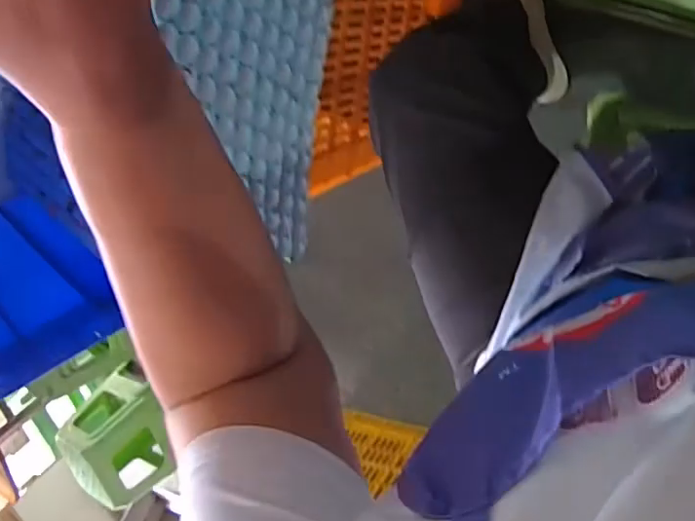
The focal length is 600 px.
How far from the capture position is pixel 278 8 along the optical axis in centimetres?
58.5

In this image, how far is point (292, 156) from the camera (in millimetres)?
716

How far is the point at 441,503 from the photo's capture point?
9.37 inches

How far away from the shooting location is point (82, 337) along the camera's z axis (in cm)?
61.8

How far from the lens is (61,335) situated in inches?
24.59

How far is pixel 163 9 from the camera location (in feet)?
1.583

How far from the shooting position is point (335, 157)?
3.005 feet

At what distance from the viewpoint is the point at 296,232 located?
77.9 cm

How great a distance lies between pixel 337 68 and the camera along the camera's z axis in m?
0.830
